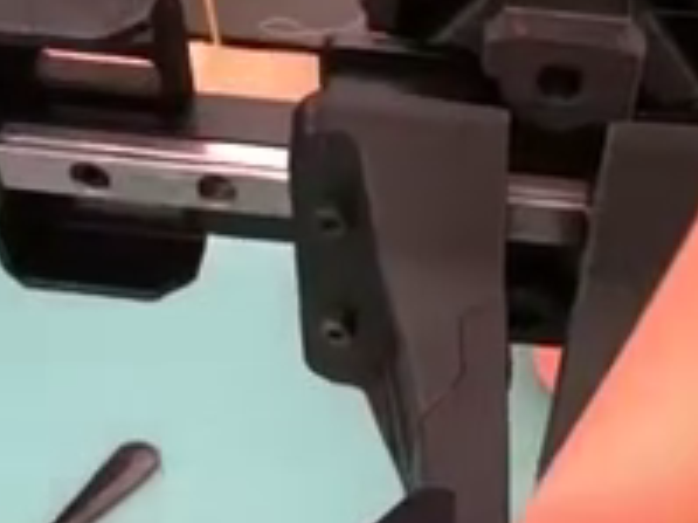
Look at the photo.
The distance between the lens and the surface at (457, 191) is 149 millimetres.
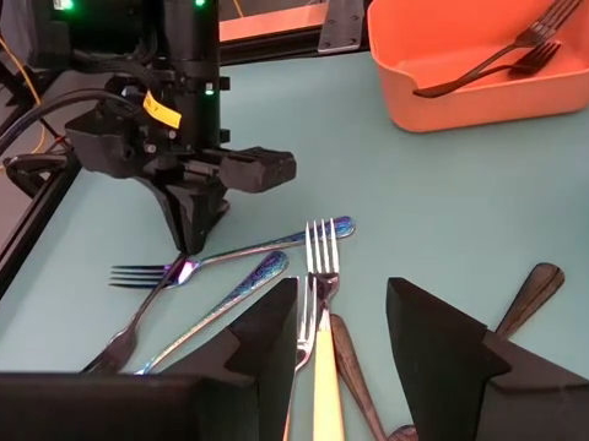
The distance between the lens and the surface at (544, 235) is 279 millimetres.
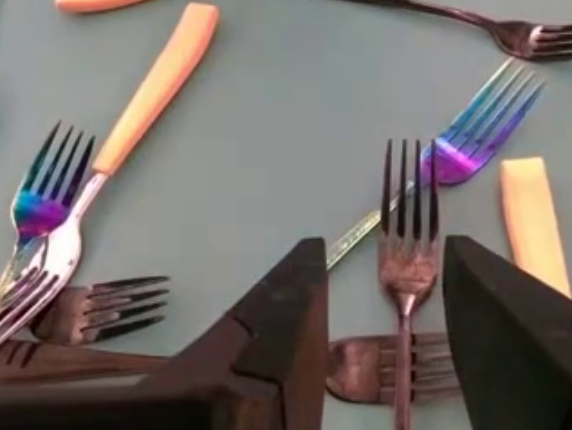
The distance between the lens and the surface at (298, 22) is 321 millimetres.
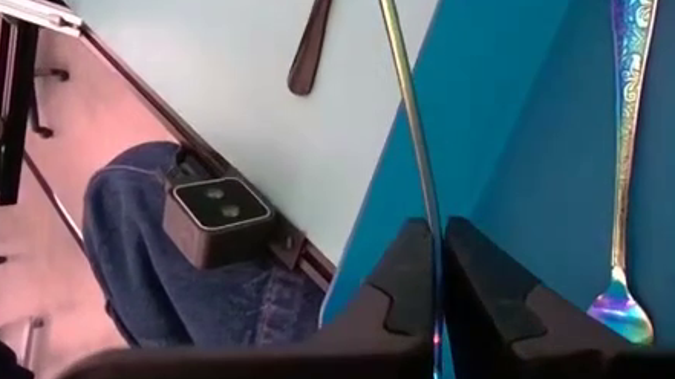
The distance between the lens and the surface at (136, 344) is 364 millimetres.
